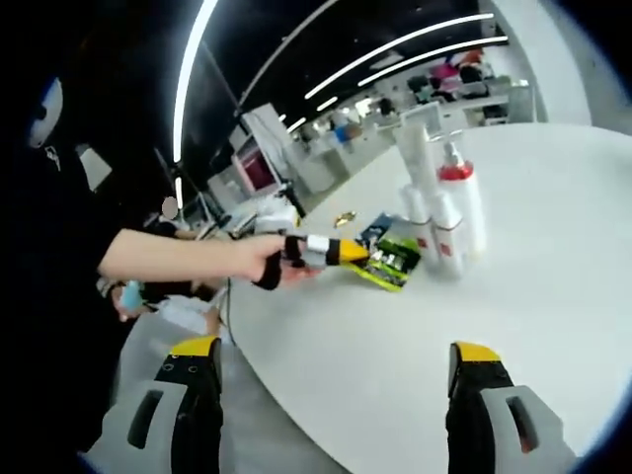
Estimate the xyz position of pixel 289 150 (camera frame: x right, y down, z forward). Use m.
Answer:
(-0.729, -1.803, 3.588)

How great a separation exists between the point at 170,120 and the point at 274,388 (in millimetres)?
3731

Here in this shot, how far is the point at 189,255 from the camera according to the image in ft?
0.791

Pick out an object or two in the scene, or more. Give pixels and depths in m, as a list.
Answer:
- green sachet (389, 263): 0.312 m
- small gold packet (343, 216): 0.573 m

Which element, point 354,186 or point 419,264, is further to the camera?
point 354,186

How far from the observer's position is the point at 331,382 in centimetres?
20.4

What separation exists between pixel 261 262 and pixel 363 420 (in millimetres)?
248

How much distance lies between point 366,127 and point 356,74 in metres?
1.905

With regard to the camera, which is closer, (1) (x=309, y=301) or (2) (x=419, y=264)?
(2) (x=419, y=264)

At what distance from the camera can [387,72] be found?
2.898 metres

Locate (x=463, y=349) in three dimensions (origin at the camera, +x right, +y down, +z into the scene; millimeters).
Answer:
(68, 52, 80)

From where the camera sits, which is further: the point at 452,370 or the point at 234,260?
the point at 234,260

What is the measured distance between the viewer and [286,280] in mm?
326

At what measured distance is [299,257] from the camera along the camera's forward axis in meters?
0.316

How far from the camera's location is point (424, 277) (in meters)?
0.262

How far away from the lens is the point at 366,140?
8.387 feet

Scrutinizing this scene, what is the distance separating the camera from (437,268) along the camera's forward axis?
24.3 cm

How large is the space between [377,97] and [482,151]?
3963 millimetres
